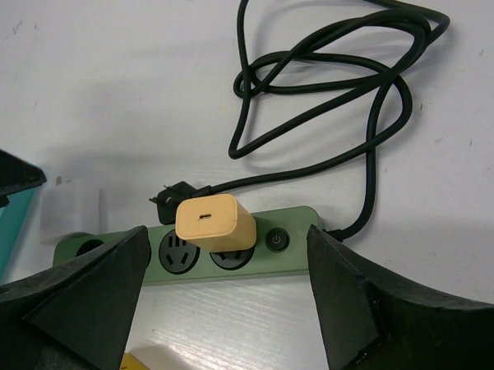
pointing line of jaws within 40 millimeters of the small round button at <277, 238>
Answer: no
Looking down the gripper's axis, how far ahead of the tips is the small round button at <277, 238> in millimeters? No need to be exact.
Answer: 43 millimeters
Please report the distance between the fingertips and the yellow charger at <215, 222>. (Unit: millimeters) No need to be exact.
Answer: 52 millimeters
